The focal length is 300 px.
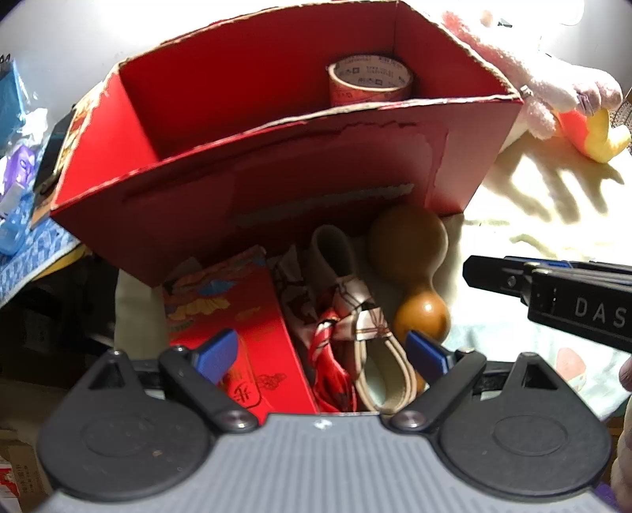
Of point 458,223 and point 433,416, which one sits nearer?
point 433,416

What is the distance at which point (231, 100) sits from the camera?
0.280m

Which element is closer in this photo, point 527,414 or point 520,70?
point 527,414

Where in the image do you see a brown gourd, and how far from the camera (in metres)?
(410, 260), 0.187 metres

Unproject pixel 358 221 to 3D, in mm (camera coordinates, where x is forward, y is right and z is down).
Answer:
(216, 24, -30)

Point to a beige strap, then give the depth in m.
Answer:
(348, 315), 0.174 m

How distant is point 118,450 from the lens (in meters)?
0.040

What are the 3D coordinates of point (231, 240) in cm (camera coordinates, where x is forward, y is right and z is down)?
(19.7, -6.6, -1.5)

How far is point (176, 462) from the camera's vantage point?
4.1 centimetres

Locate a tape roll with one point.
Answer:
(369, 82)

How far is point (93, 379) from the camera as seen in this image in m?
0.066

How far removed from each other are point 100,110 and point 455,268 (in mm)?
331

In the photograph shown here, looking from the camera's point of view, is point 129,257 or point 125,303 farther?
point 125,303

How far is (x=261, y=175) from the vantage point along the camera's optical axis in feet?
0.485

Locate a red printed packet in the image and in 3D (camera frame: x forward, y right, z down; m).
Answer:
(245, 315), at (0.179, -0.051, 0.034)

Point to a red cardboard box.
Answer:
[276, 189]

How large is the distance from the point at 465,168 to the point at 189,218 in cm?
18.5

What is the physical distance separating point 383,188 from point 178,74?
0.240 meters

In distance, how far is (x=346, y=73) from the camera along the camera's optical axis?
0.279m

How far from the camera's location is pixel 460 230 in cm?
23.9

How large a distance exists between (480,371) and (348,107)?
0.121 meters

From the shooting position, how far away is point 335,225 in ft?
0.703
